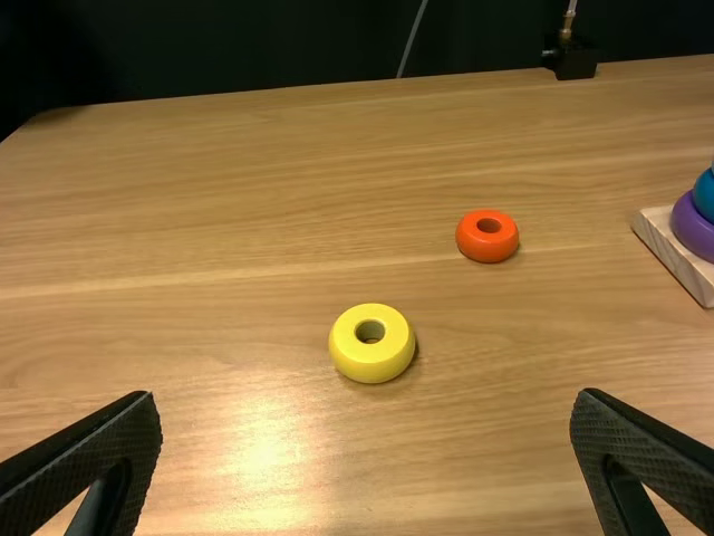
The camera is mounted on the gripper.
From the camera's point of view, how much farther is the spot at pixel (x=663, y=56) than the spot at pixel (x=218, y=200)? Tell me briefly.
Answer: 9.6in more distance.
camera to the spot at pixel (x=367, y=44) distance pls
Tell me briefly.
Answer: Depth: 22.6in.
Give the depth of the spot at pixel (x=308, y=132) relative to the camera. Answer in a sentence.
Answer: The depth is 18.5in.
Measure how far the spot at pixel (x=663, y=56) and the spot at pixel (x=494, y=64) are from each other. Tell me briefly.
Answer: Somewhere around 10.0in.
What distance separates the spot at pixel (x=497, y=230) from the camera? Tell me briefly.
Answer: Around 12.1in.
Does the spot at pixel (x=247, y=86) lie beyond 10in of the camera? Reply YES or NO.
Answer: YES
Find the real distance, not the image one, between the spot at pixel (x=497, y=230) and the spot at pixel (x=247, y=86). Tell me briefly.
Answer: Just about 17.2in.
